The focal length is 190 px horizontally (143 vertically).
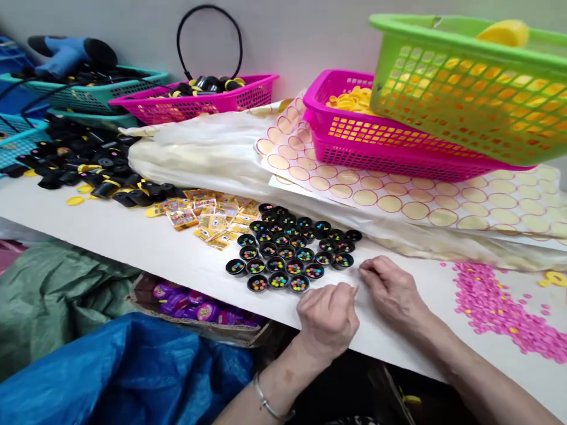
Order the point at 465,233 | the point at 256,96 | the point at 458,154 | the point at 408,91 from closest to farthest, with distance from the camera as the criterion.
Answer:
the point at 408,91
the point at 458,154
the point at 465,233
the point at 256,96

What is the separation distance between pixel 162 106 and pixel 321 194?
41.7cm

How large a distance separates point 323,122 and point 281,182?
0.132m

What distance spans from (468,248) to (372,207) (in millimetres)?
199

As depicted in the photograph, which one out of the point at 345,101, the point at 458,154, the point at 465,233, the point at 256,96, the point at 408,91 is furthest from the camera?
the point at 256,96

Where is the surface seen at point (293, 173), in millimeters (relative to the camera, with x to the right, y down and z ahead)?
(17, -91, 325)

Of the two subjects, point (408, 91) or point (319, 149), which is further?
point (319, 149)

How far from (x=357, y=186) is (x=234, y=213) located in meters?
0.264

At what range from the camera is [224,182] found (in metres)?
0.397

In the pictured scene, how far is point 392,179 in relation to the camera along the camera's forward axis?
34.2cm

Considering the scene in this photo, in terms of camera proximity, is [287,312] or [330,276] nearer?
[287,312]

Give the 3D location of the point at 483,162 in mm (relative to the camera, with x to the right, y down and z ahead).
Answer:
(291, -97, 255)

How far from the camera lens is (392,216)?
308 mm

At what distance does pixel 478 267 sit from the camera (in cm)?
32.3

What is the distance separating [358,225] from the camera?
0.322 metres

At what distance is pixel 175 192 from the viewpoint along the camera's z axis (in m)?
0.434

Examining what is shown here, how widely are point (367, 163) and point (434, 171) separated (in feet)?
0.362

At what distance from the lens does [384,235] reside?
324 millimetres

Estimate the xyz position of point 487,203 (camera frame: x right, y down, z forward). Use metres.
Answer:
(0.351, -0.020, 0.302)

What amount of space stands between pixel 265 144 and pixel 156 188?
0.935ft

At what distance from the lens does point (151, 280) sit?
465mm

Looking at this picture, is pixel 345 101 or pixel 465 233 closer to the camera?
pixel 465 233

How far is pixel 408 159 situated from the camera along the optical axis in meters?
0.282
